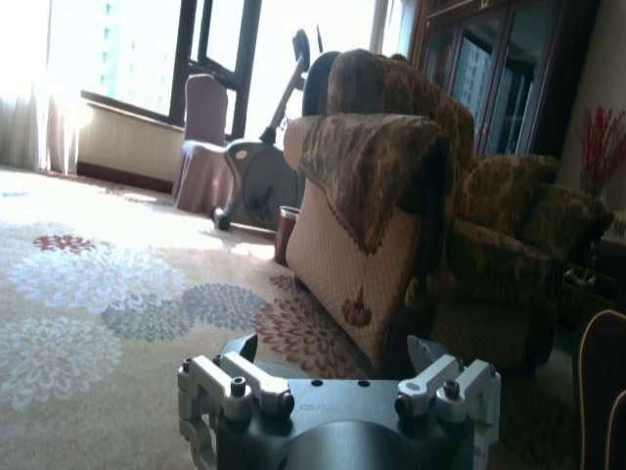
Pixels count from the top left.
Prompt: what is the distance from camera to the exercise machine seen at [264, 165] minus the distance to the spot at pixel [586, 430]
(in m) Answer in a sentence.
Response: The exercise machine seen at [264, 165] is 1.84 metres farther back.

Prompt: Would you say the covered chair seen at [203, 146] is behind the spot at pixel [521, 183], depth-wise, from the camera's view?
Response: Yes

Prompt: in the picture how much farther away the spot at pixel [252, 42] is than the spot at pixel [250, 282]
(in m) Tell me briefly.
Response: Roughly 1.52 metres.

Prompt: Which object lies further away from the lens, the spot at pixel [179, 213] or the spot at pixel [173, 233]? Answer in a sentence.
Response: That would be the spot at pixel [179, 213].

